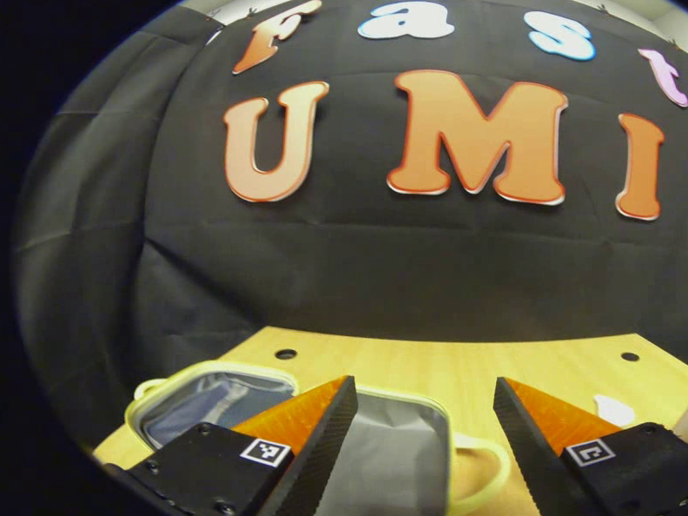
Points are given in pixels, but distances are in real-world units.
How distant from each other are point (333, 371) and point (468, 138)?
62.7 centimetres

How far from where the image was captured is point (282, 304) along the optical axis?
75.0cm

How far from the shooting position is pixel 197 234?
2.491 feet

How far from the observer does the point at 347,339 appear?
2.342ft

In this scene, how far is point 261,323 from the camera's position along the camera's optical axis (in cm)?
80.2

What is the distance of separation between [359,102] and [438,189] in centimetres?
28.2

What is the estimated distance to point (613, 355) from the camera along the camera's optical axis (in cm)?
39.4

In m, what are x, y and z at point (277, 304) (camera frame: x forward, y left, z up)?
(0.756, 0.191, -0.142)

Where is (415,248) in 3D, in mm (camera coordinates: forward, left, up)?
(586, -154, 23)

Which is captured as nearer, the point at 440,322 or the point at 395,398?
the point at 395,398

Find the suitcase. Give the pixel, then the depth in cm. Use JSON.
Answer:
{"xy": [391, 473], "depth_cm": 27.5}

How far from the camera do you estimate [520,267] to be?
1.726 ft

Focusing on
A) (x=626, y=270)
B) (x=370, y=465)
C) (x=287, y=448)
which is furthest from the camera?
(x=626, y=270)

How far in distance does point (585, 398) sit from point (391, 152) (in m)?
0.694

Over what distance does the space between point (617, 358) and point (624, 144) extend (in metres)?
0.614

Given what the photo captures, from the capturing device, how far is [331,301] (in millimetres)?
697

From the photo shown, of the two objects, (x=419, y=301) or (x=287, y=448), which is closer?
(x=287, y=448)

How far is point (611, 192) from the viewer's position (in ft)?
1.314
